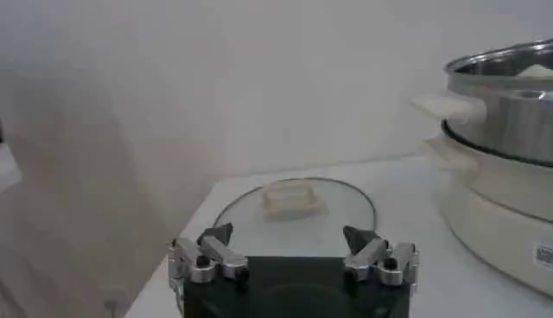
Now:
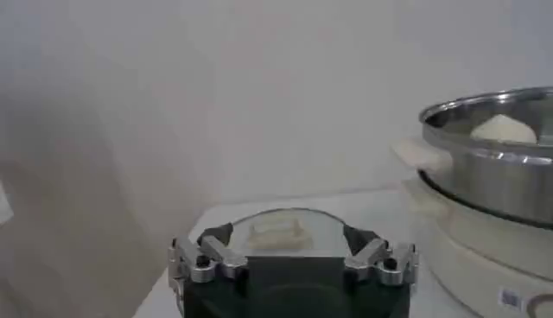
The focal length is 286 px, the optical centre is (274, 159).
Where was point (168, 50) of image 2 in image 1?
[174, 14]
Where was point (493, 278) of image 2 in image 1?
[527, 235]
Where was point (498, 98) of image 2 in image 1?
[533, 48]
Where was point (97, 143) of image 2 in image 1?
[106, 116]
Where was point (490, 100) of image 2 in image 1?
[524, 51]
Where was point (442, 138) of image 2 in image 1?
[474, 84]
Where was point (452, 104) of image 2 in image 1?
[481, 56]
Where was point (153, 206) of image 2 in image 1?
[164, 180]
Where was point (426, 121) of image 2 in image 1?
[453, 71]
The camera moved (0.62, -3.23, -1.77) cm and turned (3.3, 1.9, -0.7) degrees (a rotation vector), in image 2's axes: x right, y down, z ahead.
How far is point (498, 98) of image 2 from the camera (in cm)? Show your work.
In image 1: (533, 48)
Lens distortion: small
Without the rotation = (533, 48) rotated by (-3.3, -1.9, 0.7) degrees = (513, 72)
Shift in y = 72 − 98 = -26 px
Pixels from centre = 72 − 159 = -87 px
Depth = (focal length × move down − pixels from centre × move ahead) ÷ shift = (286 × (-3.23) − (-87) × (-1.77)) ÷ (-26) = (-923.78 − 153.99) ÷ (-26) = -1077.77 ÷ (-26) = 41.5 cm
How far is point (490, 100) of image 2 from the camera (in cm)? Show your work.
In image 1: (524, 51)
Lens distortion: small
Without the rotation = (524, 51) rotated by (-3.3, -1.9, 0.7) degrees = (504, 75)
Shift in y = 75 − 100 = -25 px
Pixels from centre = 75 − 159 = -84 px
Depth = (focal length × move down − pixels from centre × move ahead) ÷ shift = (286 × (-3.23) − (-84) × (-1.77)) ÷ (-25) = (-923.78 − 148.68) ÷ (-25) = -1072.46 ÷ (-25) = 42.9 cm
